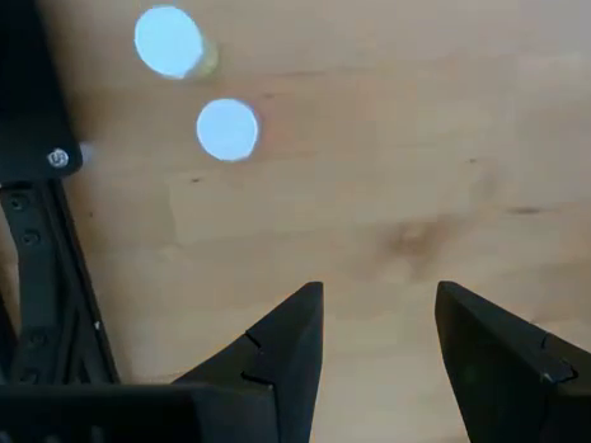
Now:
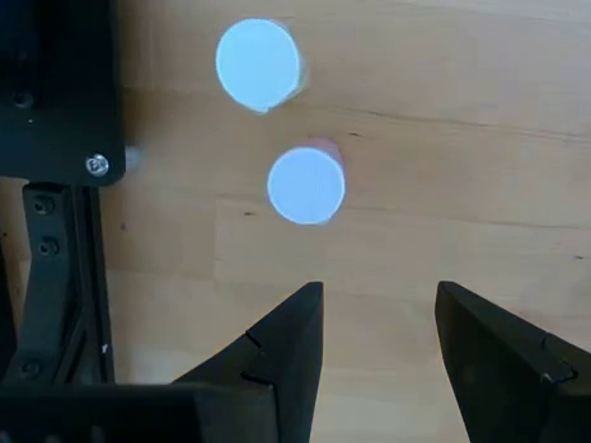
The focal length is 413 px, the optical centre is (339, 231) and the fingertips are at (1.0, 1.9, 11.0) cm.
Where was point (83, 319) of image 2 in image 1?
[73, 298]
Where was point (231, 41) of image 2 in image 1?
[144, 26]
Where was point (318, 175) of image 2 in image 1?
[235, 118]
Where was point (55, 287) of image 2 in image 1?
[43, 271]
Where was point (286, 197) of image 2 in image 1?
[215, 141]
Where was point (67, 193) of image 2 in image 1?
[37, 189]
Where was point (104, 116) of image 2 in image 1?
[54, 113]
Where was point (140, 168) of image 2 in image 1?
[95, 160]
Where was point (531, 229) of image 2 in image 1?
[428, 145]
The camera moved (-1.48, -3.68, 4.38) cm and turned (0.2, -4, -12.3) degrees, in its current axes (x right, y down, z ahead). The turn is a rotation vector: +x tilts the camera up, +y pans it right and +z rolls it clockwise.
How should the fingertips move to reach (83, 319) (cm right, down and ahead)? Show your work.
In image 1: (73, 298)
Lens distortion: small
Corrected for the turn = (73, 298) rotated by (-0.2, 4, 12.3) degrees = (104, 244)
Parallax in y = 244 - 319 = -75 px
Pixels from centre = 244 - 231 = 13 px
Depth = (focal length * move down - pixels from centre * move ahead) / parallax = (413 * (-3.68) - 13 * 4.38) / (-75) = (-1519.84 - 56.94) / (-75) = -1576.78 / (-75) = 21.0 cm
Right of the camera: about -13.1 cm
Down from the camera: about 4.6 cm
From the fingertips = (right, down, depth) - fingertips = (-13.1, 4.6, 21.0) - (1.0, 1.9, 11.0) = (-14.1, 2.7, 10.0) cm
Between the fingers? no
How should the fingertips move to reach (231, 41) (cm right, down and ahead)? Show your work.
In image 1: (144, 26)
Lens distortion: small
Corrected for the turn = (144, 26) rotated by (-0.2, 4, 12.3) degrees = (224, 0)
Parallax in y = 0 - 41 = -41 px
Pixels from centre = 0 - 231 = -231 px
Depth = (focal length * move down - pixels from centre * move ahead) / parallax = (413 * (-3.68) - (-231) * 4.38) / (-41) = (-1519.84 - (-1011.78)) / (-41) = -508.06 / (-41) = 12.4 cm
Right of the camera = (x - centre x) * depth / focal length = (231 - 339) * 12.4 / 413 = -3.2 cm
Down from the camera = (y - centre y) * depth / focal length = (41 - 231) * 12.4 / 413 = -5.7 cm
From the fingertips = (right, down, depth) - fingertips = (-3.2, -5.7, 12.4) - (1.0, 1.9, 11.0) = (-4.2, -7.6, 1.4) cm
Between the fingers? no
